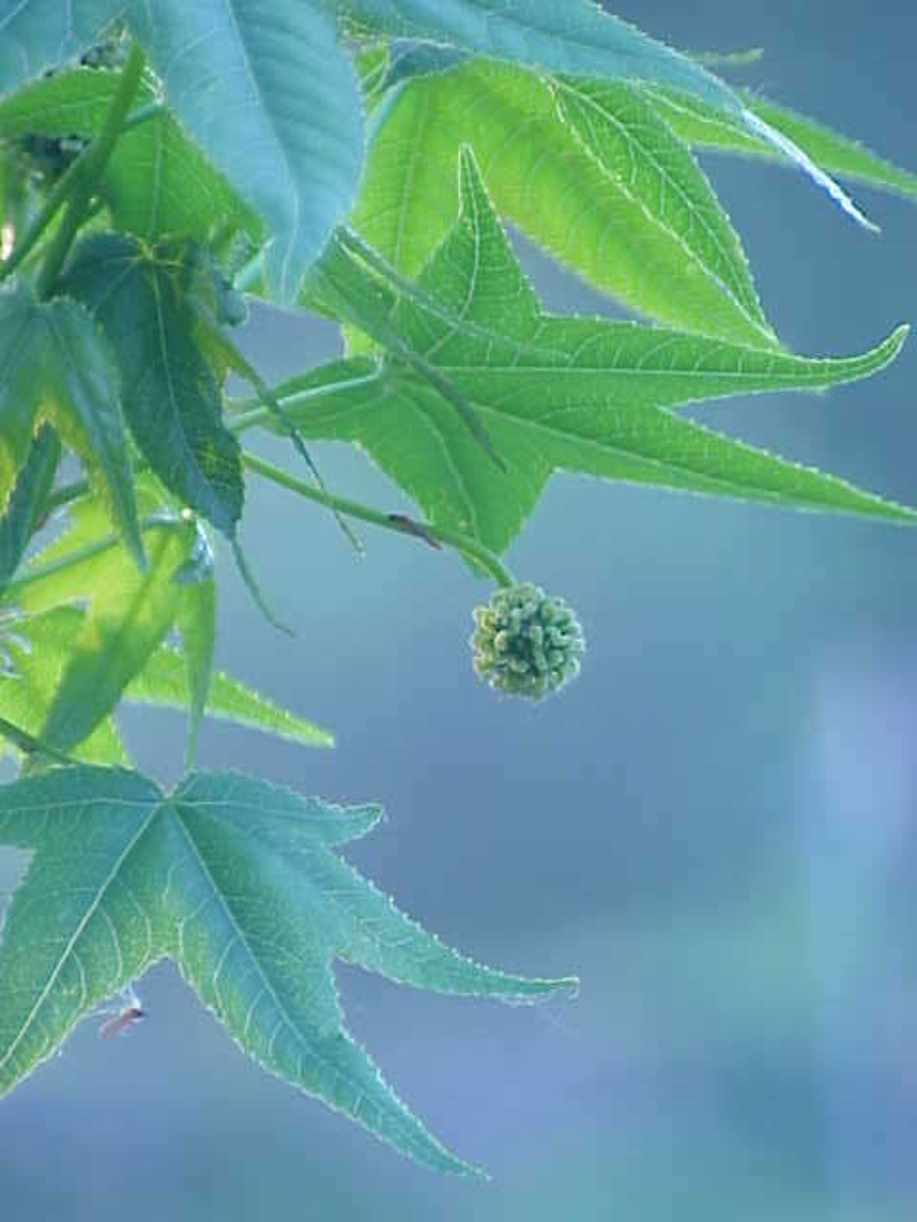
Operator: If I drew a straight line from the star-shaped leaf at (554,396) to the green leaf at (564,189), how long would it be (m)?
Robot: 0.04 m.
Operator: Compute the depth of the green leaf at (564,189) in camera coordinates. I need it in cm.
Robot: 69 cm.
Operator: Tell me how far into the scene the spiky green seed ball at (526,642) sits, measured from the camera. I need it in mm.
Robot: 687 mm.
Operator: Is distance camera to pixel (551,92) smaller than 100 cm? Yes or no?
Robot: Yes.
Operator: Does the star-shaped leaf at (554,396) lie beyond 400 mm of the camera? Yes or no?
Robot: Yes.
